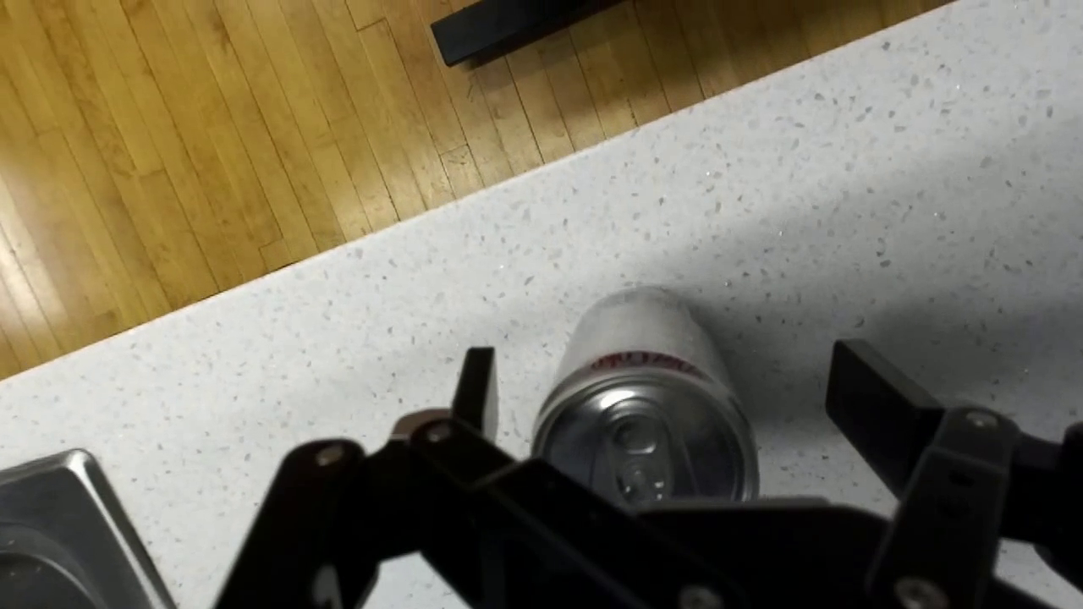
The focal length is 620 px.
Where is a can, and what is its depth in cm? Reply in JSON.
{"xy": [640, 428], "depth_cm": 14.5}
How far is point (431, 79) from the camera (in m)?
1.091
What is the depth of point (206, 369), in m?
0.271
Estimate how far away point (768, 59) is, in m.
1.005
